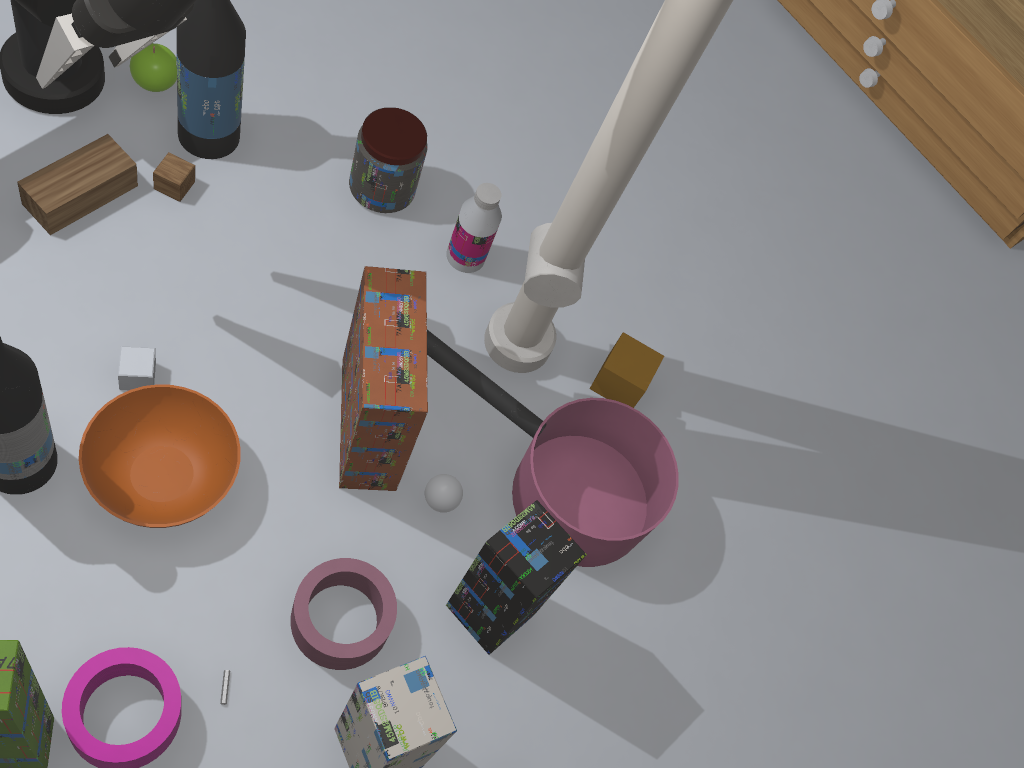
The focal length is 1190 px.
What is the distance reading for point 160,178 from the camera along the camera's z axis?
1417mm

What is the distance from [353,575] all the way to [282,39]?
0.76m

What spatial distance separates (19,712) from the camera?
0.94 metres

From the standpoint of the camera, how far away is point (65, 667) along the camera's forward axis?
1.17m

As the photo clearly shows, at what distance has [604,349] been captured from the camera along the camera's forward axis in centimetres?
149.0

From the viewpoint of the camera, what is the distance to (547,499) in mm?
1372

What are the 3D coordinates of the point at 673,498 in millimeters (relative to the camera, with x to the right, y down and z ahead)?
(177, 126, 1308)

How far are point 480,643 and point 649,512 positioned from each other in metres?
0.26

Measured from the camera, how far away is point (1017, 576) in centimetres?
148.1

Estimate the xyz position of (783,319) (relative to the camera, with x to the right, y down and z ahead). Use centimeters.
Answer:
(36.0, -8.5, 157.9)

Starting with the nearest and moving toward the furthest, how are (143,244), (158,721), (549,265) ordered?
(158,721) → (549,265) → (143,244)

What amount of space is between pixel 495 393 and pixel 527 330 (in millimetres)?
117

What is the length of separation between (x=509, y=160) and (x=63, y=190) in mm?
564

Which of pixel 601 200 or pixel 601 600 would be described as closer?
pixel 601 200

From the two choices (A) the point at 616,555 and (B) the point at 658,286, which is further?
(B) the point at 658,286

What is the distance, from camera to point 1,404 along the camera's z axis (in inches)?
42.15

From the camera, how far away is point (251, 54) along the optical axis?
157.2 cm
